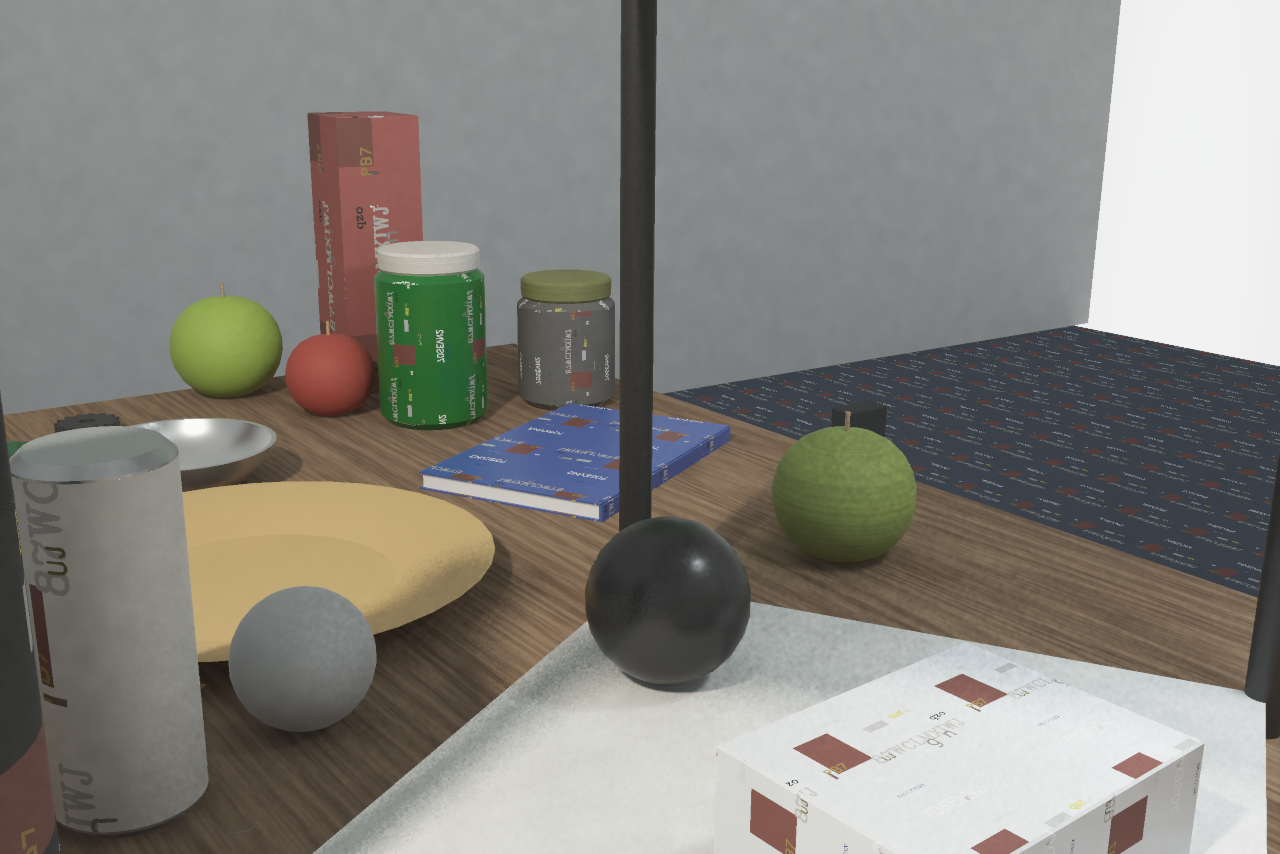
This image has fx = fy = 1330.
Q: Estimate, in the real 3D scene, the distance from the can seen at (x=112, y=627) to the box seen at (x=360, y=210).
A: roughly 61.3 centimeters
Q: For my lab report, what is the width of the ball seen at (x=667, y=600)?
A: Probably around 6.4 centimeters.
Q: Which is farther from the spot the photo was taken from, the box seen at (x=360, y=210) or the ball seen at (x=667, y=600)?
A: The box sits farther back.
